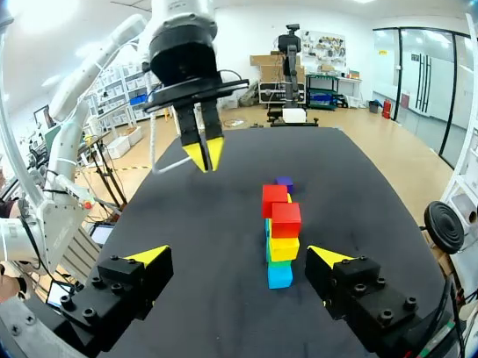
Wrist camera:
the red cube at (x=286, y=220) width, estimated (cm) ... 3.1
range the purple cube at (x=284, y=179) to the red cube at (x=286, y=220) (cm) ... 21.3
